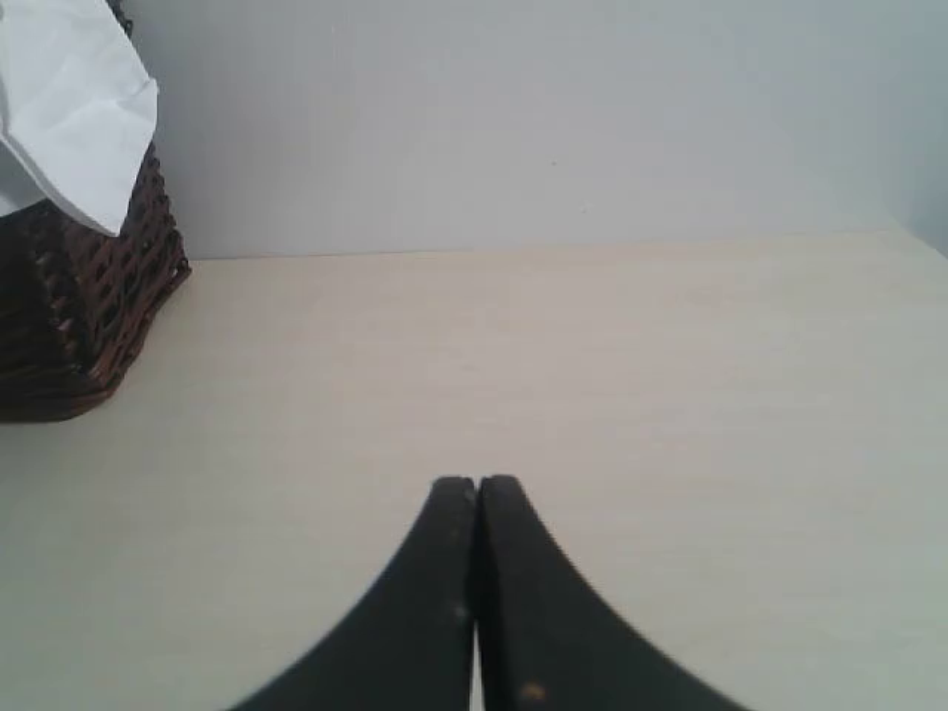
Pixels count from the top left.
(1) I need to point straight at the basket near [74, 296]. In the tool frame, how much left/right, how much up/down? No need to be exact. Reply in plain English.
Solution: Shift 24 cm left and 6 cm down.
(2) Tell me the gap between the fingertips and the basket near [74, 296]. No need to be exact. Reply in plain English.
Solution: Close to 41 cm.
